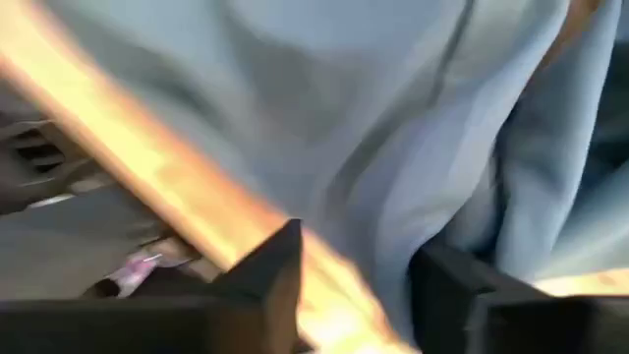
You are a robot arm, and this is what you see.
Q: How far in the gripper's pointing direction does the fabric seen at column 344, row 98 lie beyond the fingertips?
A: 9.0 centimetres more.
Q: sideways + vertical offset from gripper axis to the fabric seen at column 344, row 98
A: It's 0.3 centimetres right and 3.4 centimetres up in the gripper's frame.
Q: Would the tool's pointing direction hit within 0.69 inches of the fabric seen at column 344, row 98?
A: No
